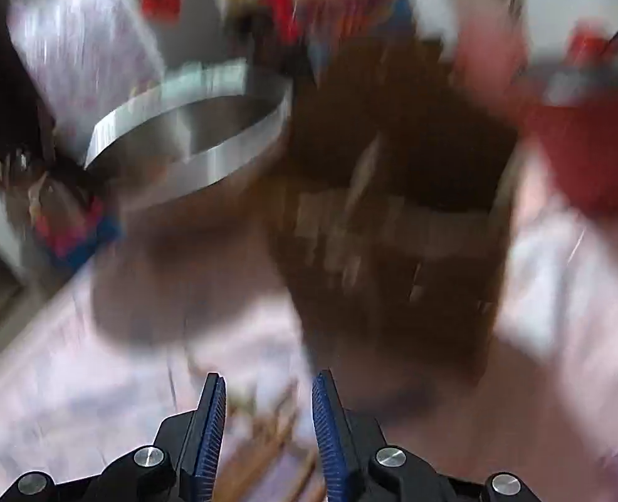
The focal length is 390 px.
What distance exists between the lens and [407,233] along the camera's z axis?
165mm

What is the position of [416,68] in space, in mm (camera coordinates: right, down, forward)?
(54, -89, 169)

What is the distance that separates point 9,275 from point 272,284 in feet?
8.46

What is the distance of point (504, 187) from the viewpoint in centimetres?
13.4

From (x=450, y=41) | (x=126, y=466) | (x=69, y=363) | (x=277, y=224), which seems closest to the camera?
(x=126, y=466)

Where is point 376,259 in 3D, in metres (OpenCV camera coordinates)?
(0.033, 0.004, 0.188)

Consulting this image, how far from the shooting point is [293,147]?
23.6 centimetres

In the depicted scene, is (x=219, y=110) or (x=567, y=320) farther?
(x=219, y=110)

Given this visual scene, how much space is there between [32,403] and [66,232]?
3.827ft

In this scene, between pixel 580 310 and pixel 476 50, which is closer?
pixel 580 310

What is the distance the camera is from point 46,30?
1.66 m

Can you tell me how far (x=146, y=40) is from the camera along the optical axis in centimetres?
226.3

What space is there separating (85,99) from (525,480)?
2.64m

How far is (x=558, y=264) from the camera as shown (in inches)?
10.29

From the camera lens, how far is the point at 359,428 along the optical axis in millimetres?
90

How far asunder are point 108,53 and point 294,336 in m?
2.59

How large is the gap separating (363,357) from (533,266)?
5.98 inches

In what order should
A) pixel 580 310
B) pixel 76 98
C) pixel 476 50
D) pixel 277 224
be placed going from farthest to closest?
pixel 76 98, pixel 476 50, pixel 580 310, pixel 277 224

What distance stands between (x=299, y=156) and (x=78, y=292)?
1.080 ft

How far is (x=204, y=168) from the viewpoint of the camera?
0.32 m

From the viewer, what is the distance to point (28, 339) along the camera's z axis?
0.36 m

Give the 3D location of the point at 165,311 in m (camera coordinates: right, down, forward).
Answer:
(-0.134, 0.055, 0.340)

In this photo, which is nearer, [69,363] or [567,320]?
[567,320]
